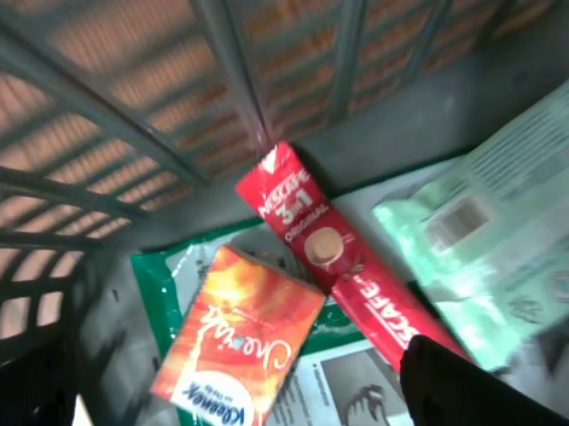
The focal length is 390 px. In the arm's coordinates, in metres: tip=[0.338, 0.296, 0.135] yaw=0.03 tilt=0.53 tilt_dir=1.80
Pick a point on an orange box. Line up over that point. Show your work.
Orange box: at (254, 311)
Where the gripper would land: (254, 307)
Offset right in the picture: about 0.000 m
Offset up in the picture: about -0.002 m
Picture right, in the arm's axes = (cos(yaw), sin(yaw)) = (cos(0.03), sin(0.03)) = (1.000, 0.030)
Picture up, in the arm's axes = (-sin(yaw), cos(yaw)) = (-0.030, 1.000)
Move = offset right * picture right + offset up * picture up = 0.000 * (1.000, 0.030) + (-0.002) * (-0.030, 1.000) = (0.000, -0.002) m
Goal = tip + move = (0.338, 0.296) + (0.000, -0.002) = (0.338, 0.294) m
Length of the move = sqrt(0.000^2 + (-0.002)^2) = 0.002 m
Lined up before the move (within 0.02 m)? 0.002 < 0.02, so yes
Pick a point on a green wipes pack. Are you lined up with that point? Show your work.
Green wipes pack: at (504, 231)
Where the gripper would land: (254, 307)
Offset right in the picture: about 0.107 m
Offset up in the picture: about 0.033 m
Picture right, in the arm's axes = (cos(yaw), sin(yaw)) = (cos(0.03), sin(0.03)) = (1.000, 0.030)
Picture up, in the arm's axes = (-sin(yaw), cos(yaw)) = (-0.030, 1.000)
Move = offset right * picture right + offset up * picture up = 0.107 * (1.000, 0.030) + 0.033 * (-0.030, 1.000) = (0.106, 0.036) m
Goal = tip + move = (0.338, 0.296) + (0.106, 0.036) = (0.444, 0.332) m
Length of the move = sqrt(0.106^2 + 0.036^2) = 0.112 m
Lined up (within 0.02 m)? 0.112 >= 0.02, so no
